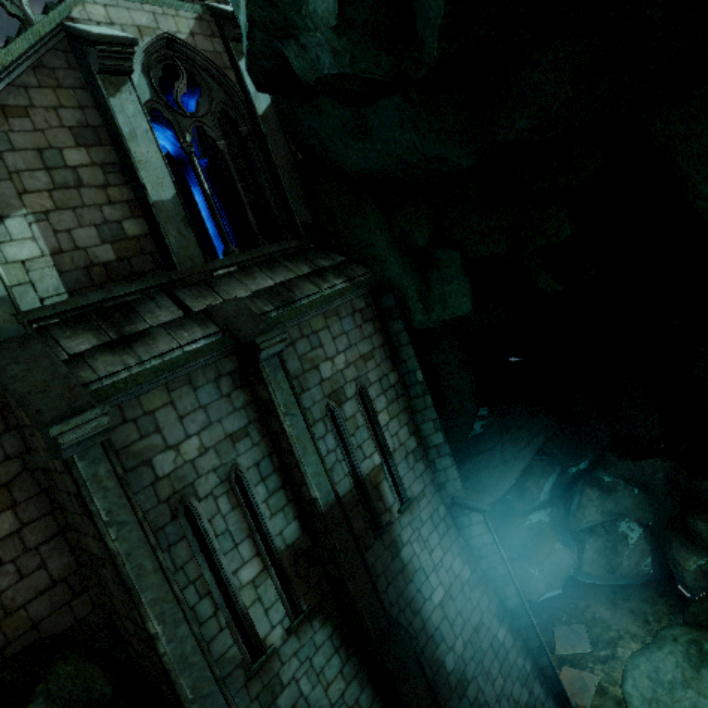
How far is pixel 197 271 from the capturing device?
8.93 m

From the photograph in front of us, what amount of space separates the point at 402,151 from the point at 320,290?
11.6 feet

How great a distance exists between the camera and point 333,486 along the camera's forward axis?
903cm

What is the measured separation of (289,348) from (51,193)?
4685mm

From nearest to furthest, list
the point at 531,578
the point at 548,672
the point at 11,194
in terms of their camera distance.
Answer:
the point at 11,194 < the point at 548,672 < the point at 531,578

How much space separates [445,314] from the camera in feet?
37.1

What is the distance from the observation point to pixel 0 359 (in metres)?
6.57

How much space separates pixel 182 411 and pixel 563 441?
15509mm

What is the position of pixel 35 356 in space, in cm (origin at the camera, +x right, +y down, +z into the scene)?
(-437, 2, 676)

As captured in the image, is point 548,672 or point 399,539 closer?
point 399,539

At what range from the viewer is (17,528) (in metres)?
7.02

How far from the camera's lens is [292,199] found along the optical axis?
10.8 m

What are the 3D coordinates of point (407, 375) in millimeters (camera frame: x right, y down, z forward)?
(1313, 513, 11653)

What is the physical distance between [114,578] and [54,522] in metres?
1.49

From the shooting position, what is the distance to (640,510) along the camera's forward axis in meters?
17.4

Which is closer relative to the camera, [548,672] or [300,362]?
[300,362]

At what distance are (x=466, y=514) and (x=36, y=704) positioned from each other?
912 centimetres

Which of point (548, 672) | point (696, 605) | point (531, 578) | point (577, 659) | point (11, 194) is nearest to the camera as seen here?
point (11, 194)

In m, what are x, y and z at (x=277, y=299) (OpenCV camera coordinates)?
(-1.47, -1.07, 9.28)

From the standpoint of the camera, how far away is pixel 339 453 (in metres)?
10.0

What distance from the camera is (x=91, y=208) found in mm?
8224

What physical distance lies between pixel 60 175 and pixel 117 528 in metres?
5.68

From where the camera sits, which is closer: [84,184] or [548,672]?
[84,184]
